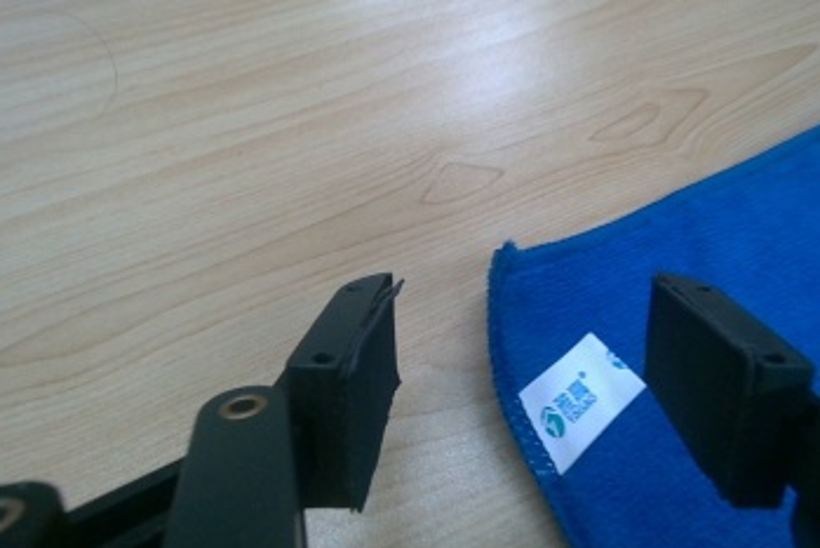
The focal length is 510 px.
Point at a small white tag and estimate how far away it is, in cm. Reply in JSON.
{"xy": [583, 391], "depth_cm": 13.6}
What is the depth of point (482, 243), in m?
0.161
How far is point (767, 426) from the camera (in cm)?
7.1
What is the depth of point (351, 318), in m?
0.081
